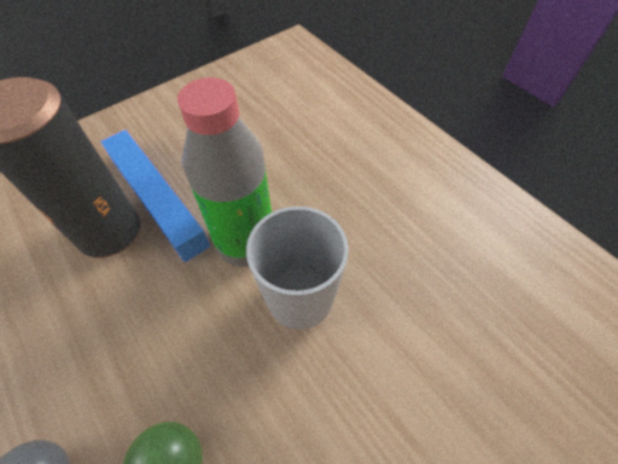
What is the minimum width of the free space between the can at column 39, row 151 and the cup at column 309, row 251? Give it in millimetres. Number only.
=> 114
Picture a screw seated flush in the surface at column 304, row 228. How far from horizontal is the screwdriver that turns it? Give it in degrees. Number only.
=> 4
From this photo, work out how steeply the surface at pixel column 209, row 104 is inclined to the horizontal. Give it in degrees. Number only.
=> 0
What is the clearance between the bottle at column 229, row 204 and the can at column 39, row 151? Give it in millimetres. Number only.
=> 63
